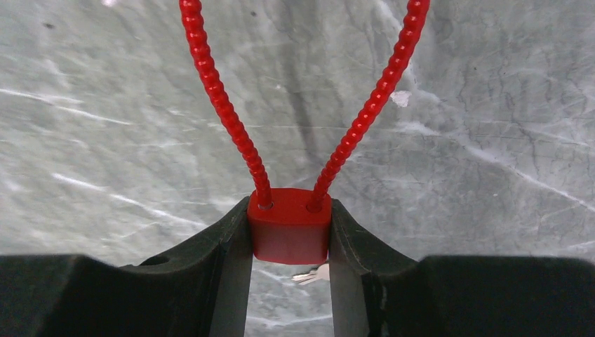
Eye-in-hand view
**Question:** The distance from the gripper fingertips to the small red block is what?
A. 3.3 cm
B. 1.6 cm
**Answer:** A

